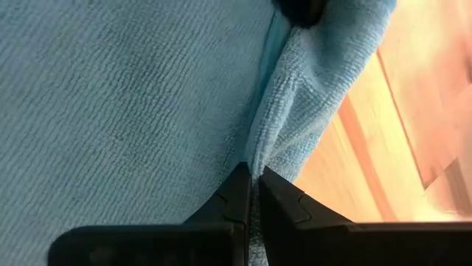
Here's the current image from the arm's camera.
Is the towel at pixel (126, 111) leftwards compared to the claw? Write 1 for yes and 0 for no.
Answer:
1
